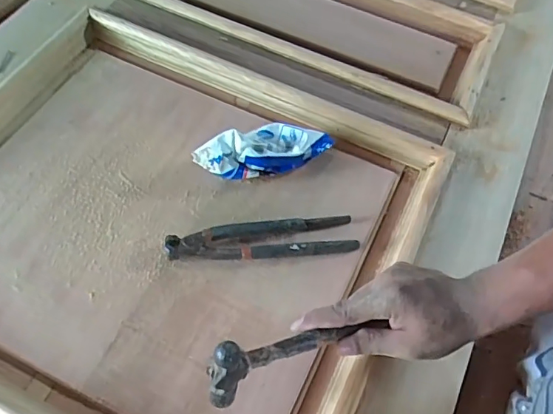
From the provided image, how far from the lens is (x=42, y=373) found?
50.9 cm

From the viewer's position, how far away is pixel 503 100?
0.721m

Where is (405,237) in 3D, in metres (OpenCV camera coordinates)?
(0.152, 0.036, 0.589)

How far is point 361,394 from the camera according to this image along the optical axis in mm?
487

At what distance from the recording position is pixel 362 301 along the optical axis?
45.6cm

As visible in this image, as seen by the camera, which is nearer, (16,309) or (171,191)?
(16,309)

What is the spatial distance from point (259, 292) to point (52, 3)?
1.891 feet

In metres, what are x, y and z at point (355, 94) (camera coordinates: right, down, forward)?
(0.112, -0.158, 0.703)

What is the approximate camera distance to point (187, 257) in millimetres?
574

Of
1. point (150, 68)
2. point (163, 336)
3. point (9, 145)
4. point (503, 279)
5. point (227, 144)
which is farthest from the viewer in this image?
point (150, 68)

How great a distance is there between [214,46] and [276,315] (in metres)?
0.427

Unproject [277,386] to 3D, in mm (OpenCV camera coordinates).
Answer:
(1, 184, 514)

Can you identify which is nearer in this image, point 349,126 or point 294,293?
point 294,293

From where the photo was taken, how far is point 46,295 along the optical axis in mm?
550

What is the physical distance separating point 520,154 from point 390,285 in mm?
340

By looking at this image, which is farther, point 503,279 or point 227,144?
point 227,144

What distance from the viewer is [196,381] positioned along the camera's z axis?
1.687 ft

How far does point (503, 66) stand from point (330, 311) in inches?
20.09

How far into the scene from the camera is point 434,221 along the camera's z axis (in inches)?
23.89

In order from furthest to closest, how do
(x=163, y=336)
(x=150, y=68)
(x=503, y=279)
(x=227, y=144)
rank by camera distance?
(x=150, y=68) → (x=227, y=144) → (x=163, y=336) → (x=503, y=279)

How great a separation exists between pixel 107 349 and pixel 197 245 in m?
0.144

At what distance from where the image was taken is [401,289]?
451 millimetres

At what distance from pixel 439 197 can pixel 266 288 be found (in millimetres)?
239
